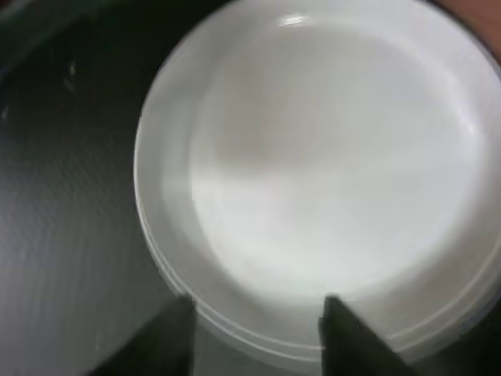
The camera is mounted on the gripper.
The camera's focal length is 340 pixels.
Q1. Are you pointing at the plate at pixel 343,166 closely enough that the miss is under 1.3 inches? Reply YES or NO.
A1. NO

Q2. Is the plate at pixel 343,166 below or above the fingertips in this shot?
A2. above

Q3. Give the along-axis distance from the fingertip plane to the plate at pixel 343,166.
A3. 3.8 inches

